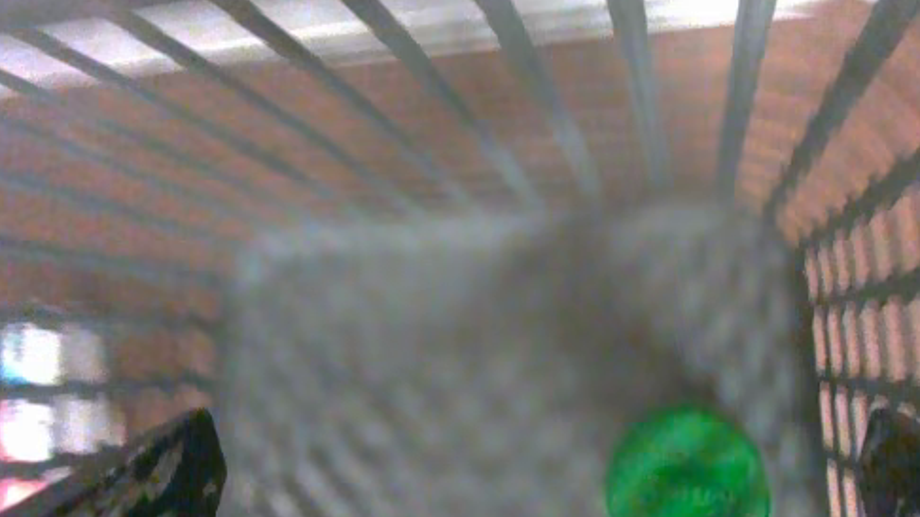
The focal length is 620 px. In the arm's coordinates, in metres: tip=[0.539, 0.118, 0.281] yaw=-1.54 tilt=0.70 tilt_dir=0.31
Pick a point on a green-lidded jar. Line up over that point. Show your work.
Green-lidded jar: pixel (690, 491)
Going straight down, the gripper lands at: (656, 385)
Offset right in the image ≈ 0.016 m
Offset up in the image ≈ -0.050 m
Image right, in the arm's axes = (cos(yaw), sin(yaw)) = (cos(-1.54), sin(-1.54)) = (0.031, -1.000)
Image up, in the arm's axes = (-sin(yaw), cos(yaw)) = (1.000, 0.031)
Move = offset right * image right + offset up * image up = 0.016 * (0.031, -1.000) + (-0.050) * (1.000, 0.031) = (-0.050, -0.018) m
New position = tip + move = (0.539, 0.118) + (-0.050, -0.018) = (0.489, 0.100) m
Distance to move = sqrt((-0.050)^2 + (-0.018)^2) = 0.053 m
Already lined up (within 0.02 m)? 0.053 >= 0.02, so no
